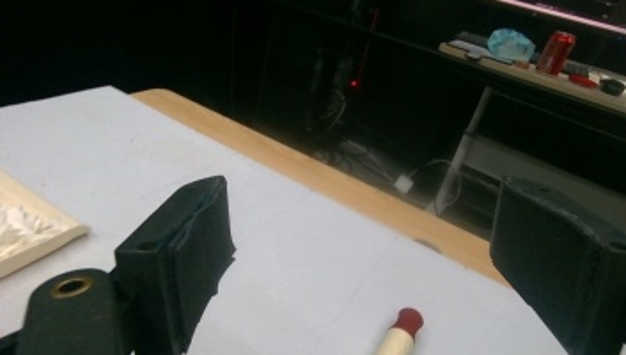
The spot at (158, 228) sits 7 cm from the camera.
From the camera's viewpoint, the closer of the spot at (623, 219) and the spot at (373, 183) is the spot at (623, 219).
The segment joining the spot at (623, 219) and the spot at (4, 329) has a length of 177 cm.
The scene depth at the spot at (364, 339) is 31 cm.
The depth of the spot at (428, 36) is 183 cm.
The distance of the spot at (158, 228) from the spot at (373, 183) is about 180 cm.
Between the spot at (172, 47) and the spot at (4, 329), the more distant from the lens is the spot at (172, 47).
